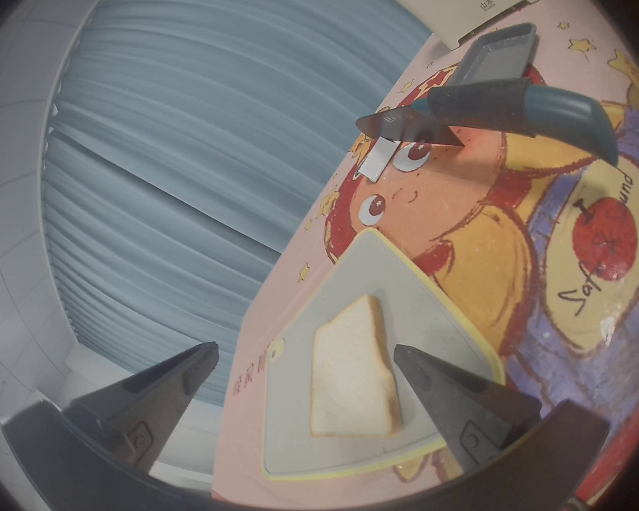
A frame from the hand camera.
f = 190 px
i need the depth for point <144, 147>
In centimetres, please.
68.5 cm.
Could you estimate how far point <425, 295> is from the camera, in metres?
0.111 m.
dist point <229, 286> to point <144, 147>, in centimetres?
100.5 cm.
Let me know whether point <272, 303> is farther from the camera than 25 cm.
Yes.
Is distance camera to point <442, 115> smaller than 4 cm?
No.
